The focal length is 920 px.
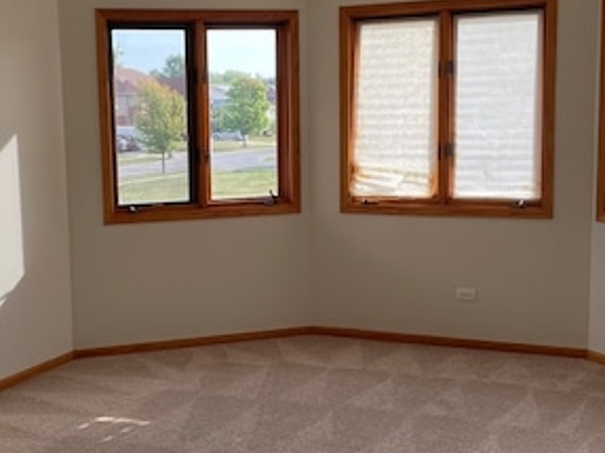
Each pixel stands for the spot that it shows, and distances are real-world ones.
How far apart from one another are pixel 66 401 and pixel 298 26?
9.27 feet

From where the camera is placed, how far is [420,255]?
6.03 m

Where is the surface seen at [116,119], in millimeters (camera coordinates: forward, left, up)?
(5743, 1173, 680)

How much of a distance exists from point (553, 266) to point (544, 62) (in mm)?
1221

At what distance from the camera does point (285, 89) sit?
241 inches

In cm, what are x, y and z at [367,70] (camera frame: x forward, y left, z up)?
(607, -42, 102)

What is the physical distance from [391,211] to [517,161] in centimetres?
84

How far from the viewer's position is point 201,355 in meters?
5.84

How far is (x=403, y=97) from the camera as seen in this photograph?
6024 mm

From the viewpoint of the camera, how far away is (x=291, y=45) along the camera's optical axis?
239 inches

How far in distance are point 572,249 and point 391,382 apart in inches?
54.6

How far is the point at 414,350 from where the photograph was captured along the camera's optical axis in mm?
5958

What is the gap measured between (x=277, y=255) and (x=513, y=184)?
1.58 meters

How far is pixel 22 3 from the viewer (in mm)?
5134

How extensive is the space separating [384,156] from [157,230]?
1565mm

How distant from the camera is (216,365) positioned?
5605mm

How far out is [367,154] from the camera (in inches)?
242

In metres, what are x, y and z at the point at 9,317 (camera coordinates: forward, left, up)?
(5.15, 1.68, -0.52)
